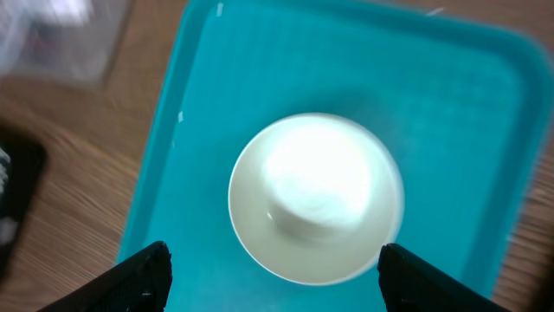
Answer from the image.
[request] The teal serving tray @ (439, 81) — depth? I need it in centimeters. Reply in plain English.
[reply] Relative to the camera, the teal serving tray @ (439, 81) sits at a depth of 22.9 cm.
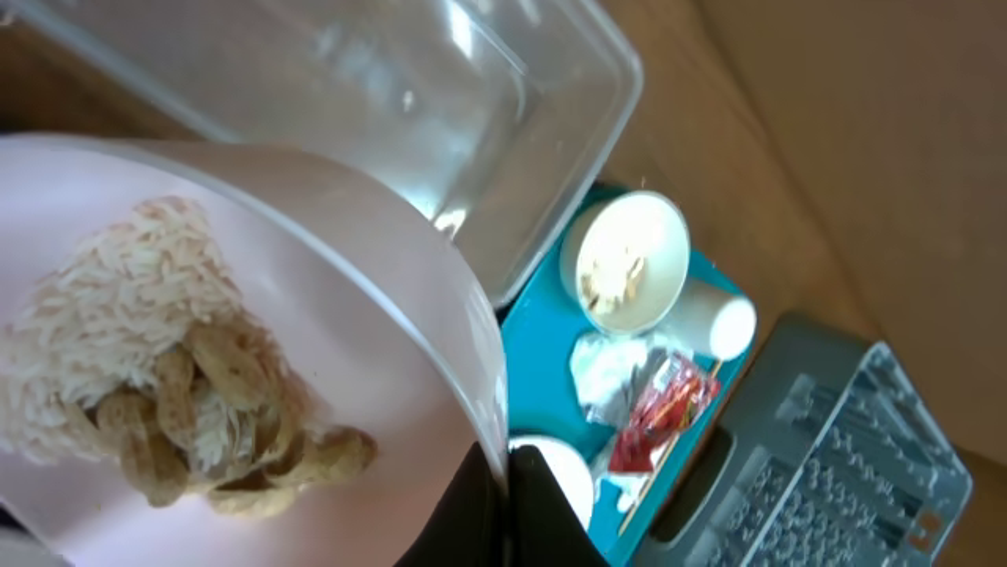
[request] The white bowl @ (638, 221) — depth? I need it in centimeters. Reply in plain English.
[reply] Relative to the camera, the white bowl @ (638, 221) sits at a depth of 44.3 cm.
